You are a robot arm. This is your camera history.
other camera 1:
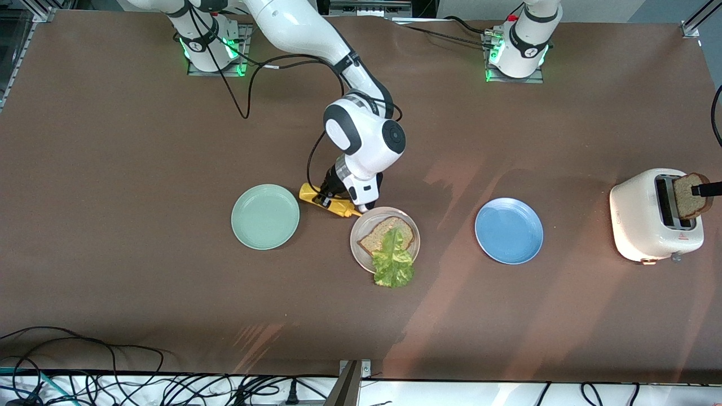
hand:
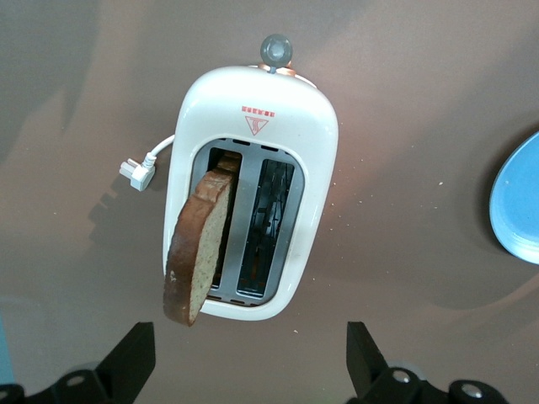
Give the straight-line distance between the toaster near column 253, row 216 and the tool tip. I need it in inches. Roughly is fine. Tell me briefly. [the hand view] 5 inches.
